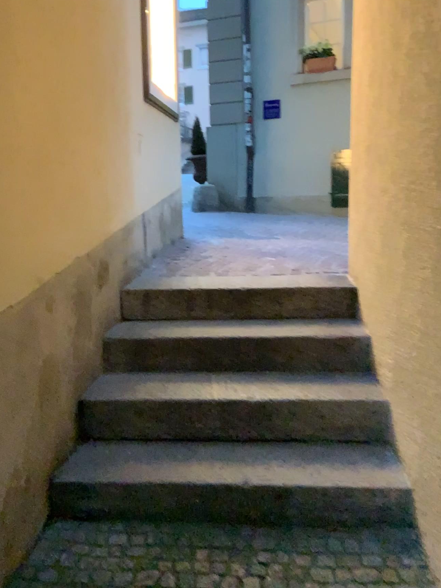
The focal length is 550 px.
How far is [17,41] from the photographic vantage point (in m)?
1.67

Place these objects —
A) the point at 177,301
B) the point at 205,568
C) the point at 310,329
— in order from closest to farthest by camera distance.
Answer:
the point at 205,568 < the point at 310,329 < the point at 177,301

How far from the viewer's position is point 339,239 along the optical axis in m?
4.52

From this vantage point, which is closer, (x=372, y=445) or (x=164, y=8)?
(x=372, y=445)

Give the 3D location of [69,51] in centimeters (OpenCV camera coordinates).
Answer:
(-58, -93, 207)

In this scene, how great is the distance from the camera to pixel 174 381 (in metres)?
2.42

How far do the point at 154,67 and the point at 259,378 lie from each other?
211 cm

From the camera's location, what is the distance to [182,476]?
6.74 ft

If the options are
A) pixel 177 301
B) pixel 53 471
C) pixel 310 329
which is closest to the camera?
pixel 53 471

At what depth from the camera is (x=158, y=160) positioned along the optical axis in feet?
11.8

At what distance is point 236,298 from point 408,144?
1223mm

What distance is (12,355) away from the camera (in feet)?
5.46

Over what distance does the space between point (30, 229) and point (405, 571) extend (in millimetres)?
1614

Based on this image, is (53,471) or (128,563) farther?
(53,471)

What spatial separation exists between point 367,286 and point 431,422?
40.3 inches

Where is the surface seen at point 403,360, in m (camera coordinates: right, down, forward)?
(0.68, 0.25, 2.06)

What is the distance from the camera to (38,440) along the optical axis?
1.87 meters

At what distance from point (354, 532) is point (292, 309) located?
1190 mm

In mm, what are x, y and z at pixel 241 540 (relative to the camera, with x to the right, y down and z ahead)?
(71, 840, 1900)

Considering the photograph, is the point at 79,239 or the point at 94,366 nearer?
the point at 79,239

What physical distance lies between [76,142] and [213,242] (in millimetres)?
2167

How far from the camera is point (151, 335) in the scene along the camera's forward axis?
2627 millimetres

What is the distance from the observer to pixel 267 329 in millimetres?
2645
